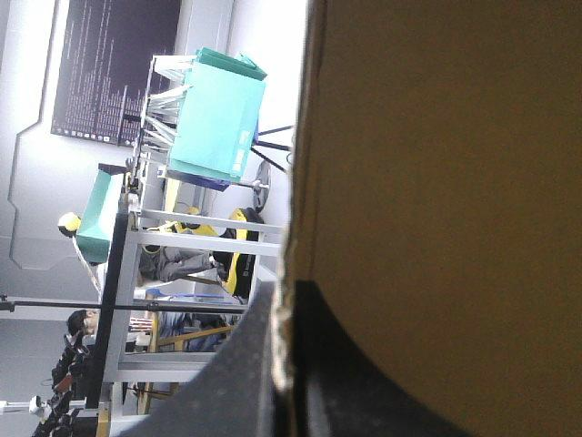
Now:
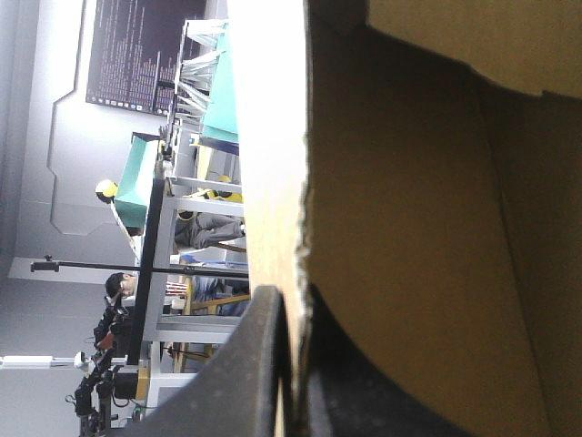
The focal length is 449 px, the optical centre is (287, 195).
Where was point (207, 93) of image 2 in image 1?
[175, 126]
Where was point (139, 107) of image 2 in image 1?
[106, 139]
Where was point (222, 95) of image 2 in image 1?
[189, 129]
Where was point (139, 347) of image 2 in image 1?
[99, 388]
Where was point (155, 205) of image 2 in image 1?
[119, 240]
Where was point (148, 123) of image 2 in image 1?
[115, 155]
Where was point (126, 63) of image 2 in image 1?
[94, 94]
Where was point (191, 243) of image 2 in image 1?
[158, 276]
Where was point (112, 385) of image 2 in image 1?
[69, 430]
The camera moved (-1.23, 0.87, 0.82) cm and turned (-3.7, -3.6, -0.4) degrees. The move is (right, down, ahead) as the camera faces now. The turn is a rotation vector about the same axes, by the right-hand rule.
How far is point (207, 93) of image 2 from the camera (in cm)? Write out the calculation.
In image 1: (175, 126)
Lens distortion: small
Corrected for the turn = (175, 126) rotated by (3.7, 3.6, 0.4) degrees = (204, 96)
Parallax in x = 204 - 207 = -3 px, too small to triangulate
Depth ≈ 134.8 cm
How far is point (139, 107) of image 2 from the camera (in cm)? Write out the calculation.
In image 1: (106, 139)
Lens distortion: small
Corrected for the turn = (106, 139) rotated by (3.7, 3.6, 0.4) degrees = (137, 110)
Parallax in y = 110 - 107 = 3 px, too small to triangulate
Depth ≈ 255.2 cm
